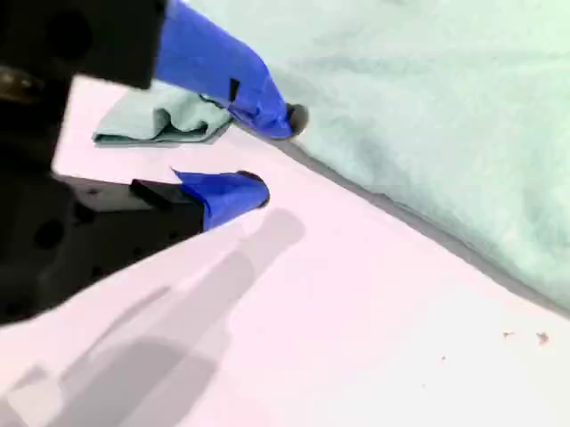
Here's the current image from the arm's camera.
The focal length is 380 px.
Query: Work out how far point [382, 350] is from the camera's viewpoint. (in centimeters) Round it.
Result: Looks like 11 cm.
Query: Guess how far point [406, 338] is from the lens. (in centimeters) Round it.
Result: Somewhere near 11 cm.
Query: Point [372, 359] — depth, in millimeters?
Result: I'd estimate 113 mm.
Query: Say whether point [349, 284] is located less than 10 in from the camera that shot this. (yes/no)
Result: Yes
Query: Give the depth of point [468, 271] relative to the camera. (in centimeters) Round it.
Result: The camera is 12 cm from point [468, 271].
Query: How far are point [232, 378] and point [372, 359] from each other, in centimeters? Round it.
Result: Close to 4 cm.
